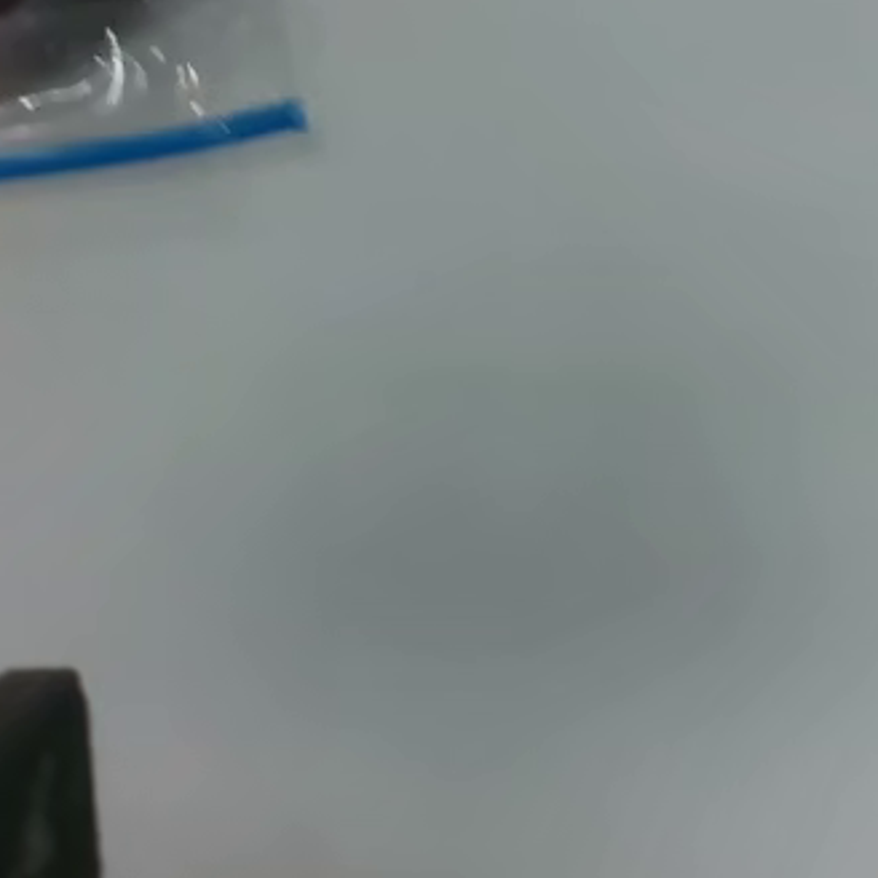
Q: If I'm looking through this camera, how far away is the narrow blue zip strip at (277, 119)? Use millimetres.
A: Roughly 509 mm from the viewpoint.
Q: Do we move right or left to line up with the narrow blue zip strip at (277, 119)?
A: For the narrow blue zip strip at (277, 119), it's left.
